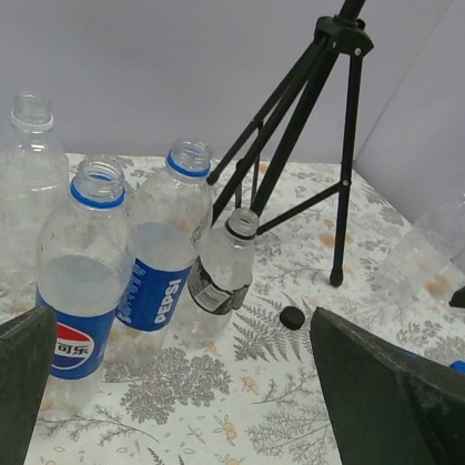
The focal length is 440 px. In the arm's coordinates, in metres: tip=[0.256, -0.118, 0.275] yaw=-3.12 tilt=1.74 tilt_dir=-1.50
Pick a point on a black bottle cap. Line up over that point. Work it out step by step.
Black bottle cap: pixel (291, 316)
Spot straight below the gripper: below the image
Gap right in the image: about 0.205 m
Gap up in the image: about 0.267 m
Image right, in the arm's axes = (cos(yaw), sin(yaw)) = (cos(-3.12), sin(-3.12)) = (-1.000, -0.022)
Image up, in the arm's axes = (-sin(yaw), cos(yaw)) = (0.022, -1.000)
Move = gap right * image right + gap up * image up = 0.205 * (-1.000, -0.022) + 0.267 * (0.022, -1.000) = (-0.199, -0.272) m
Target = tip + move = (0.256, -0.118) + (-0.199, -0.272) = (0.057, -0.390) m
Distance to move = sqrt((-0.199)^2 + (-0.272)^2) = 0.337 m
Lined up before the move (within 0.02 m)? 0.337 >= 0.02, so no
